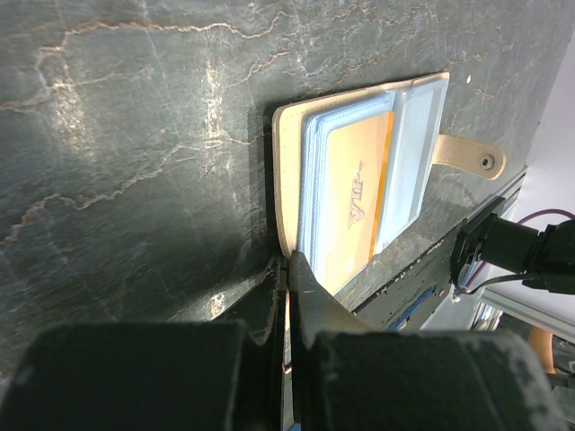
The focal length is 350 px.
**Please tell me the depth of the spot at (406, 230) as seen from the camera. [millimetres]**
about 268 mm

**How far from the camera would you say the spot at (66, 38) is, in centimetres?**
about 7.1 cm

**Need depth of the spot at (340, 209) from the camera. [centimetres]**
about 16.3 cm

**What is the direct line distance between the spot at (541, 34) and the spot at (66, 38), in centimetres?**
about 48.6 cm

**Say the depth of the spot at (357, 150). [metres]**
about 0.157 m

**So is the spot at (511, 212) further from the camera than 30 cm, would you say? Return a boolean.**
true

